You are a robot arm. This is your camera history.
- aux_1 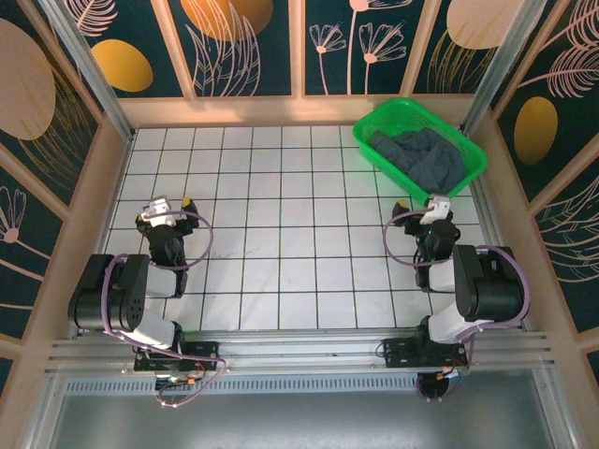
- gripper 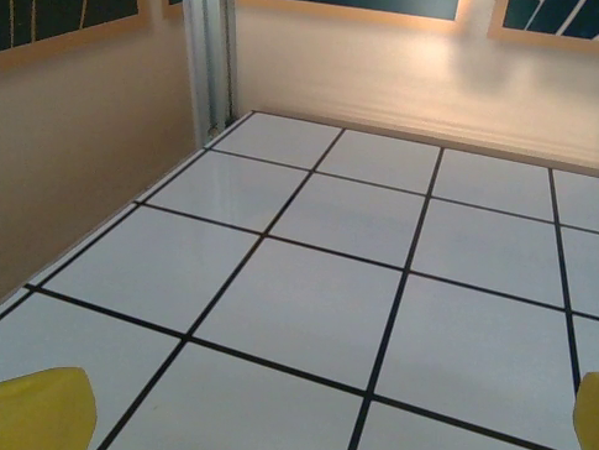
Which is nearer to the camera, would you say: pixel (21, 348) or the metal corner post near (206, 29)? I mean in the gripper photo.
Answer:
Pixel (21, 348)
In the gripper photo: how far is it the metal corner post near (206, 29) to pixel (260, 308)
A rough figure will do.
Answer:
About 320 millimetres
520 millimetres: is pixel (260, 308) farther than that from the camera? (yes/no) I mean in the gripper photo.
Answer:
No
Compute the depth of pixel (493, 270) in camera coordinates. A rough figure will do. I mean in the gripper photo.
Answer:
About 314 millimetres
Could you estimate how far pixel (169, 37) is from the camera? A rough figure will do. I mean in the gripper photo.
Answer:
About 454 millimetres
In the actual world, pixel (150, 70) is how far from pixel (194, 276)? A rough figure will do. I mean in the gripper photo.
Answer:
About 224 millimetres
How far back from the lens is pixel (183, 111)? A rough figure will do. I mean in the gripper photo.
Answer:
About 496 millimetres
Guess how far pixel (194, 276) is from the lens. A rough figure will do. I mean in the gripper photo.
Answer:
About 302 millimetres
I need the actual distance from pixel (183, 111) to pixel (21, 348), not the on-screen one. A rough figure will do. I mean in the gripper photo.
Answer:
About 301 millimetres
